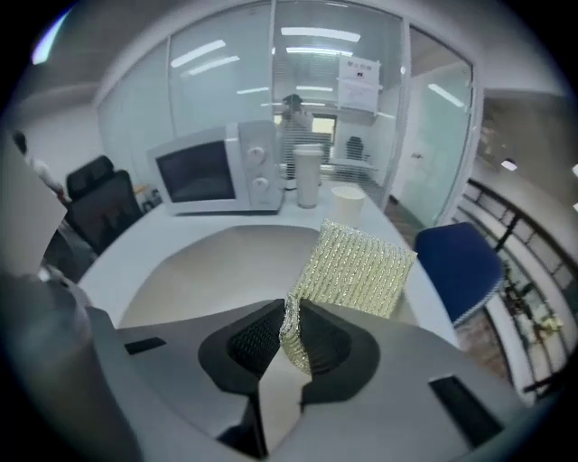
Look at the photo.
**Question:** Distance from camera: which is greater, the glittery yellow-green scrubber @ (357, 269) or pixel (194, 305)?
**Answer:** pixel (194, 305)

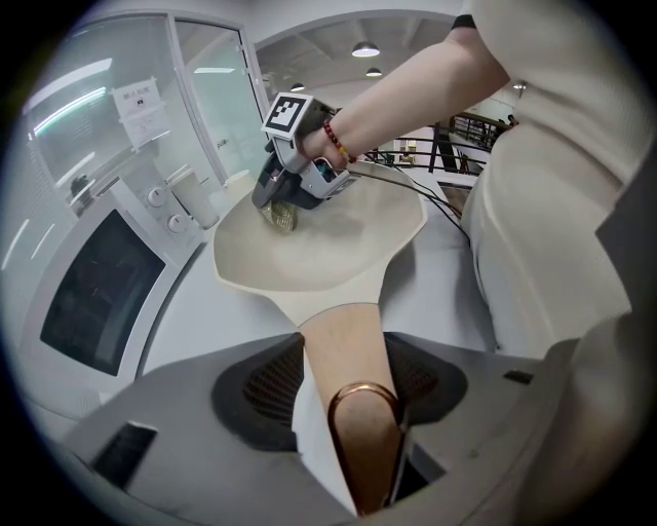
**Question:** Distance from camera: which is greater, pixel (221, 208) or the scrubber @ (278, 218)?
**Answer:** pixel (221, 208)

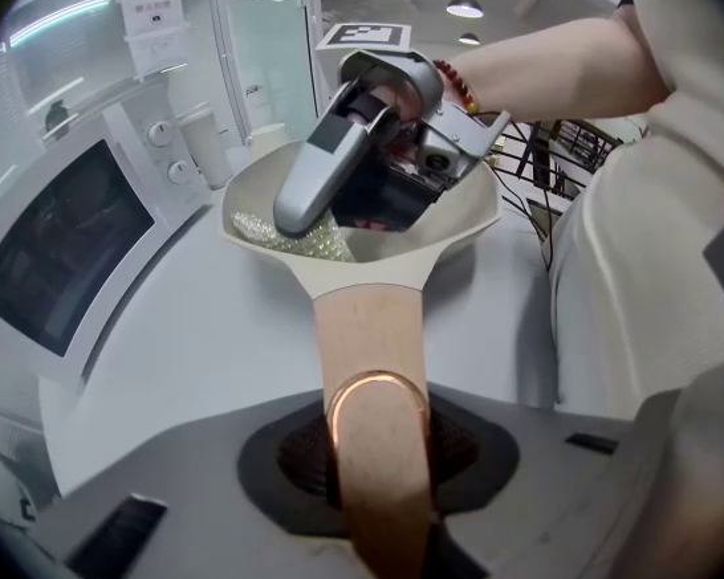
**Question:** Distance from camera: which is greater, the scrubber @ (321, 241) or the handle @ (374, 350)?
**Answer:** the scrubber

